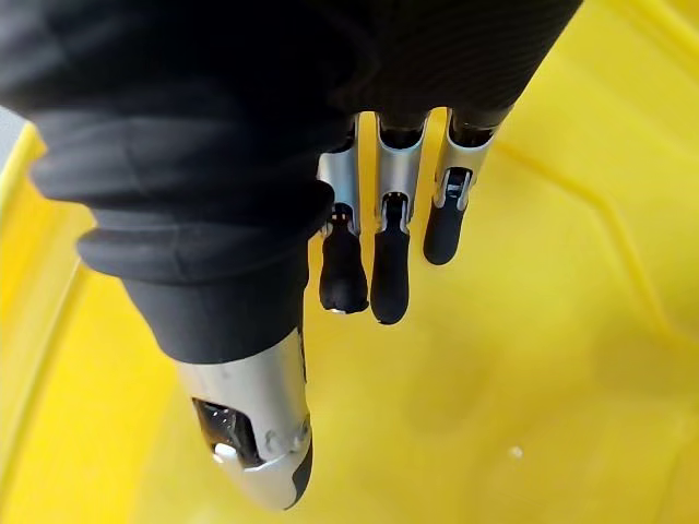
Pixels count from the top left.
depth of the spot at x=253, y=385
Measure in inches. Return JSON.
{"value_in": 2.5}

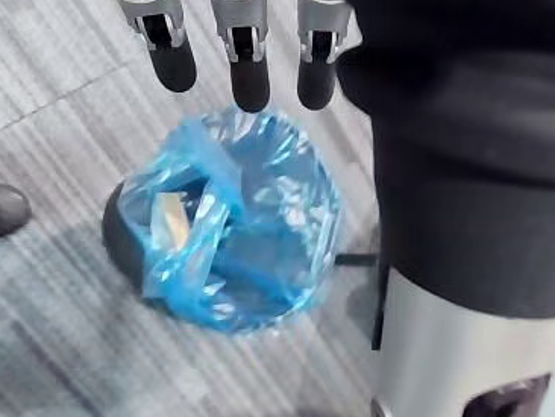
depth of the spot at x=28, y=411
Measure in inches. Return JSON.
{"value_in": 23.1}

